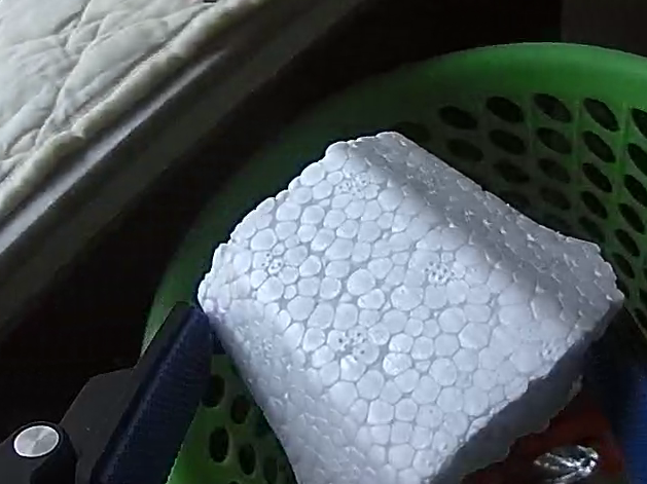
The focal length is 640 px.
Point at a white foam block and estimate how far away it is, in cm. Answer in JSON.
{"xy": [396, 318], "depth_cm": 9.9}
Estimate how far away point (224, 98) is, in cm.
24.7
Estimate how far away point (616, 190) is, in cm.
31.0
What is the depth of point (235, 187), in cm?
26.3
